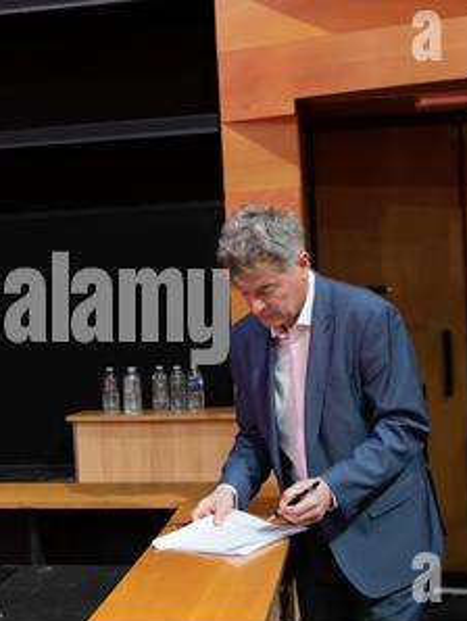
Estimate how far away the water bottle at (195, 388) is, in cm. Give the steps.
Edges: (194, 365), (196, 410)
Actual size ≈ 25.2 cm
Apparent size = √((196 − 194)² + (410 − 365)²) = 45 px
Focal length ≈ 950 px
Distance = focal length × actual size ÷ apparent size = 950 × 25.2 ÷ 45 = 532.0 cm
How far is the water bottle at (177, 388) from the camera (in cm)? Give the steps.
Edges: (177, 364), (178, 411)
Actual size ≈ 24.7 cm
Apparent size = √((178 − 177)² + (411 − 364)²) = 47 px
Distance = focal length × actual size ÷ apparent size = 950 × 24.7 ÷ 47 = 499.3 cm
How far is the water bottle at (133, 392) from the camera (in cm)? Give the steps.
Edges: (131, 366), (133, 414)
Actual size ≈ 25.6 cm
Apparent size = √((133 − 131)² + (414 − 366)²) = 48 px
Distance = focal length × actual size ÷ apparent size = 950 × 25.6 ÷ 48 = 506.7 cm
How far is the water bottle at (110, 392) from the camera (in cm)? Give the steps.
Edges: (109, 366), (111, 413)
Actual size ≈ 25.4 cm
Apparent size = √((111 − 109)² + (413 − 366)²) = 47 px
Distance = focal length × actual size ÷ apparent size = 950 × 25.4 ÷ 47 = 513.4 cm
